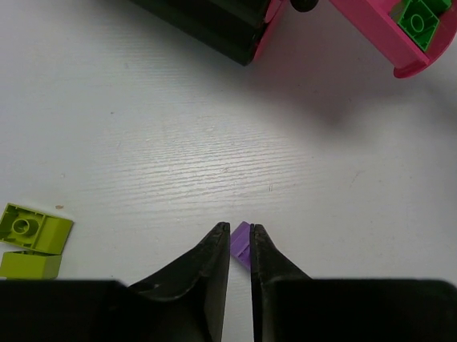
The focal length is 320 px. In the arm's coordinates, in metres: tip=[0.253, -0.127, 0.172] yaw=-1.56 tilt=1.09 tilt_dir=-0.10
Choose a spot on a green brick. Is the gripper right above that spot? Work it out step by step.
Green brick: at (412, 15)
Spot straight below the gripper: (211, 244)
Error right in the picture ≈ 0.134 m
Error up in the picture ≈ 0.164 m
Picture right, in the arm's axes = (cos(yaw), sin(yaw)) = (cos(-1.56), sin(-1.56)) = (0.011, -1.000)
Picture up, in the arm's axes = (-sin(yaw), cos(yaw)) = (1.000, 0.011)
Move = error right × picture right + error up × picture up = 0.134 × (0.011, -1.000) + 0.164 × (1.000, 0.011) = (0.165, -0.132) m
Target = tip + move = (0.253, -0.127) + (0.165, -0.132) = (0.418, -0.259) m
Length of the move = √(0.165² + (-0.132)²) = 0.211 m
Lined up (within 0.02 m)? 0.211 ≥ 0.02, so no
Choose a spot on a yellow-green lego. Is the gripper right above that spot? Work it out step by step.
Yellow-green lego: at (20, 264)
Spot straight below the gripper: (211, 244)
Error right in the picture ≈ -0.153 m
Error up in the picture ≈ -0.018 m
Picture right, in the arm's axes = (cos(yaw), sin(yaw)) = (cos(-1.56), sin(-1.56)) = (0.011, -1.000)
Picture up, in the arm's axes = (-sin(yaw), cos(yaw)) = (1.000, 0.011)
Move = error right × picture right + error up × picture up = -0.153 × (0.011, -1.000) + (-0.018) × (1.000, 0.011) = (-0.020, 0.153) m
Target = tip + move = (0.253, -0.127) + (-0.020, 0.153) = (0.233, 0.026) m
Length of the move = √((-0.020)² + 0.153²) = 0.154 m
Lined up (within 0.02 m)? 0.154 ≥ 0.02, so no
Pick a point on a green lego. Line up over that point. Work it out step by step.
Green lego: at (33, 230)
Spot straight below the gripper: (211, 244)
Error right in the picture ≈ -0.153 m
Error up in the picture ≈ 0.010 m
Picture right, in the arm's axes = (cos(yaw), sin(yaw)) = (cos(-1.56), sin(-1.56)) = (0.011, -1.000)
Picture up, in the arm's axes = (-sin(yaw), cos(yaw)) = (1.000, 0.011)
Move = error right × picture right + error up × picture up = -0.153 × (0.011, -1.000) + 0.010 × (1.000, 0.011) = (0.008, 0.153) m
Target = tip + move = (0.253, -0.127) + (0.008, 0.153) = (0.261, 0.026) m
Length of the move = √(0.008² + 0.153²) = 0.153 m
Lined up to begin with (within 0.02 m)? 0.153 ≥ 0.02, so no
